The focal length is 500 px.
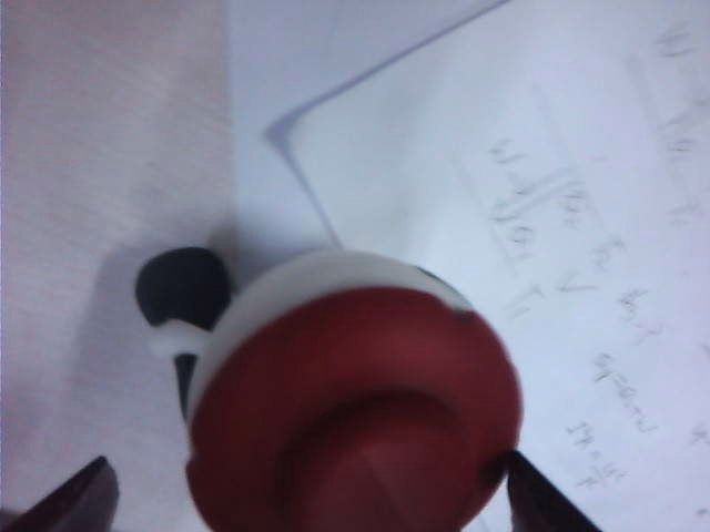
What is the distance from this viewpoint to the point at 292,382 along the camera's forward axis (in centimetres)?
8.3

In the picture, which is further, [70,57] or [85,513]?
[70,57]

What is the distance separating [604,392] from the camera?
0.184m

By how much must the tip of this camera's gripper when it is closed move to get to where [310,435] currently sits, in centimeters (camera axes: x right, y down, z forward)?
(0.1, -1.0, -1.5)

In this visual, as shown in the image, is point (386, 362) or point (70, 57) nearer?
point (386, 362)

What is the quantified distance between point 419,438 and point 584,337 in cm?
11.5

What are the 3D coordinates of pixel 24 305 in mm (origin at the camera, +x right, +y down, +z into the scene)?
(-90, 11, 135)

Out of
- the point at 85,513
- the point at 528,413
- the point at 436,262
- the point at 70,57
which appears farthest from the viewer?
the point at 528,413

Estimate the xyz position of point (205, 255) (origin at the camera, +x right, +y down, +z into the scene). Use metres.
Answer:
(-0.042, -0.002, 0.138)

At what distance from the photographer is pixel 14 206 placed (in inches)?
5.05

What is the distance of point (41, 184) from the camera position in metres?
0.128

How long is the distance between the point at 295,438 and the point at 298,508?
0.010 meters

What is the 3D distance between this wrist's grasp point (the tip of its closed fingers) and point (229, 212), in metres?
0.073

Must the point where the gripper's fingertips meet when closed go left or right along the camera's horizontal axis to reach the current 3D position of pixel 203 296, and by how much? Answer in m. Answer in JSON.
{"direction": "left", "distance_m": 0.032}

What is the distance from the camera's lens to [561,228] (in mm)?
162

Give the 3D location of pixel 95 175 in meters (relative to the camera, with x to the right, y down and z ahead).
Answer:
(-0.068, -0.023, 0.130)

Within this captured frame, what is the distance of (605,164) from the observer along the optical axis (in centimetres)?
15.9

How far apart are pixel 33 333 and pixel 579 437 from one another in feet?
0.598

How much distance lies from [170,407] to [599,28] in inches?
6.63

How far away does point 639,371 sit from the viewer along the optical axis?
0.185 metres

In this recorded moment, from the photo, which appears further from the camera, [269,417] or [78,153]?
[78,153]

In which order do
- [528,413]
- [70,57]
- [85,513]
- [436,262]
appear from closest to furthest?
1. [85,513]
2. [70,57]
3. [436,262]
4. [528,413]

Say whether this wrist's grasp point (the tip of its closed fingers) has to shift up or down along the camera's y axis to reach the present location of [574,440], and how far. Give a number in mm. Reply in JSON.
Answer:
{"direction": "down", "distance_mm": 28}

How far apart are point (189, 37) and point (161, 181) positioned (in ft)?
0.121

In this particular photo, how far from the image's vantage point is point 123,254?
137 millimetres

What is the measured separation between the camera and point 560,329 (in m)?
0.172
